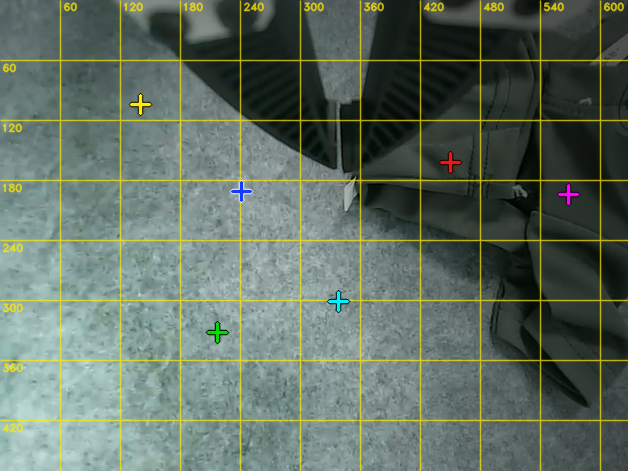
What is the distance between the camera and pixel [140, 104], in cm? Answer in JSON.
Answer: {"answer_cm": 23.8}
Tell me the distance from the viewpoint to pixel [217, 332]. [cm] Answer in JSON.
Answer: {"answer_cm": 21.4}
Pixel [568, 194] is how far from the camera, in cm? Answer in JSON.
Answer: {"answer_cm": 20.6}
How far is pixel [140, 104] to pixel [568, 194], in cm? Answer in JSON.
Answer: {"answer_cm": 21.9}
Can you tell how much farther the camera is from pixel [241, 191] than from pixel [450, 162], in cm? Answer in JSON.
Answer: {"answer_cm": 3.4}
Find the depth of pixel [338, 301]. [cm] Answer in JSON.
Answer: {"answer_cm": 22.1}
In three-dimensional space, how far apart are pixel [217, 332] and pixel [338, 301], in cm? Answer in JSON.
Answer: {"answer_cm": 6.1}
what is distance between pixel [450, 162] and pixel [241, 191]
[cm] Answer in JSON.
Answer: {"answer_cm": 10.4}
